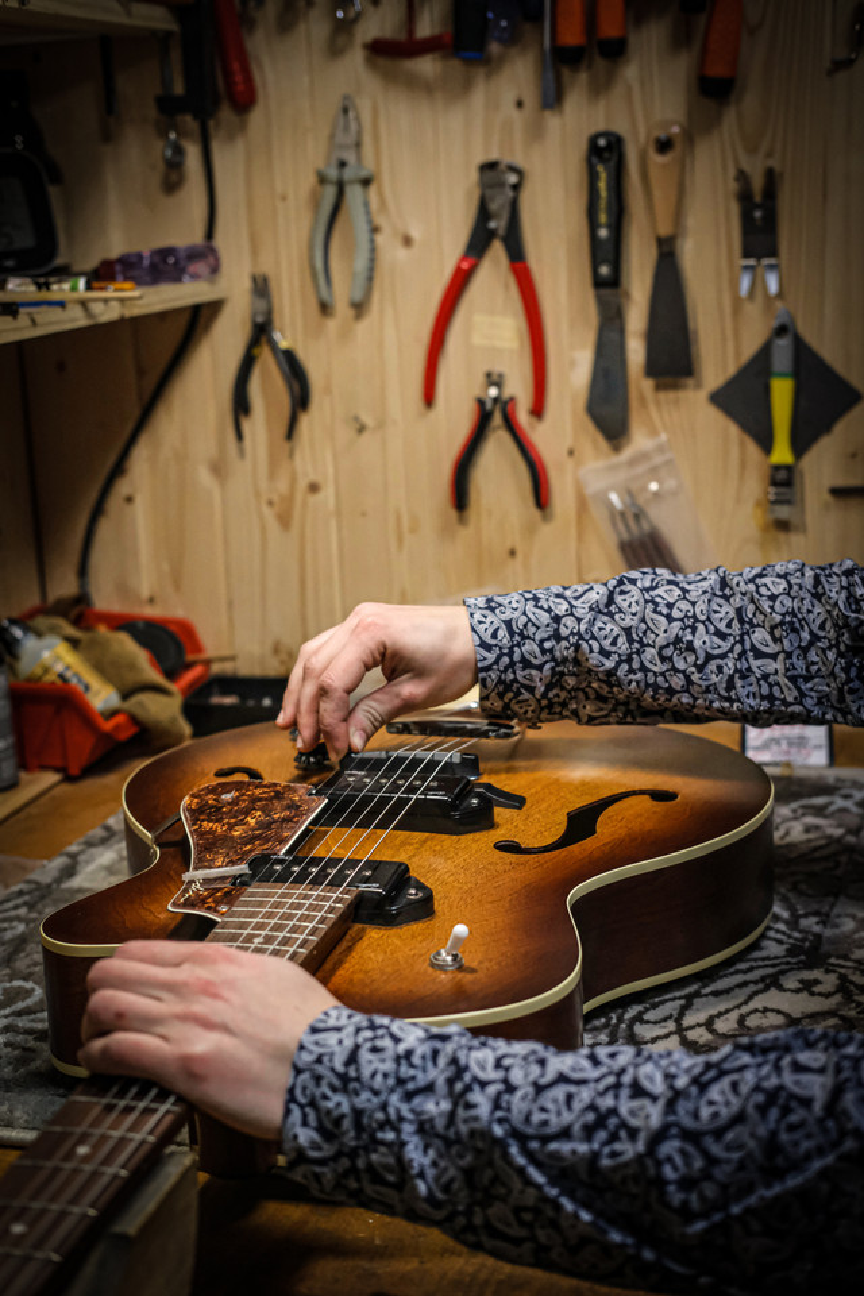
physical length of the pliers near 479,240 (m) ... 0.21
the hanging tool near 608,285 length (m) ... 0.25
the yellow handled tool near 782,417 estimated length (m) ... 0.17
camera range to the black cable near 151,400 (m) ... 1.62
